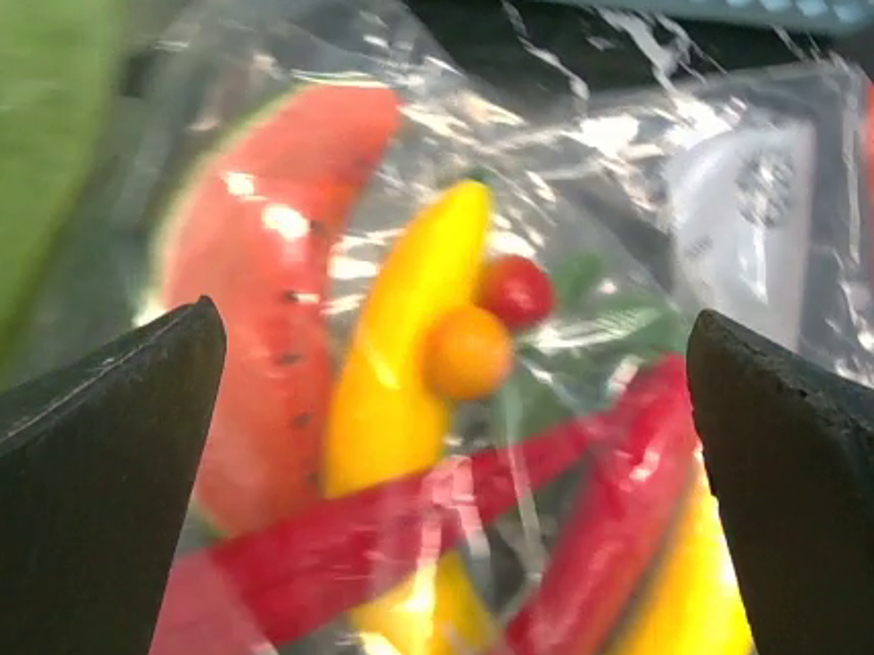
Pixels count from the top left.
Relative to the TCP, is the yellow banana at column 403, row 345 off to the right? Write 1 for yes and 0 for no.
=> 0
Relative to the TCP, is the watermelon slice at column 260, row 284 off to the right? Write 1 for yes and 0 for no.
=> 0
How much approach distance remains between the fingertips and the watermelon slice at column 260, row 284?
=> ~4.5 cm
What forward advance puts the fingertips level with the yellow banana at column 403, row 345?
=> ~3.6 cm
